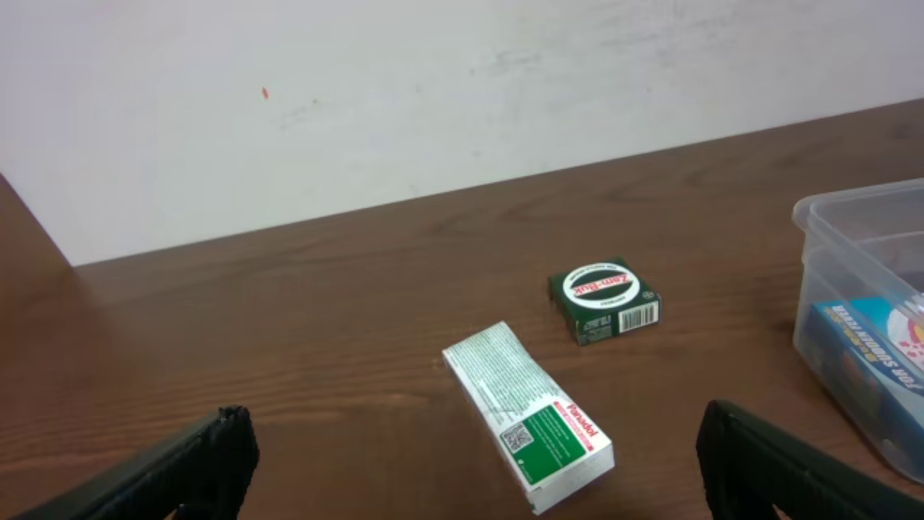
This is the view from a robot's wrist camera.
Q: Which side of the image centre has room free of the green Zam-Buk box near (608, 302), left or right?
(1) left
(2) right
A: 1
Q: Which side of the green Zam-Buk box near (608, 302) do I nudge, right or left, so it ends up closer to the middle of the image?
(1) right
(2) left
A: 1
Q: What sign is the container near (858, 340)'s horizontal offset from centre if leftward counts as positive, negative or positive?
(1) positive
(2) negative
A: 2
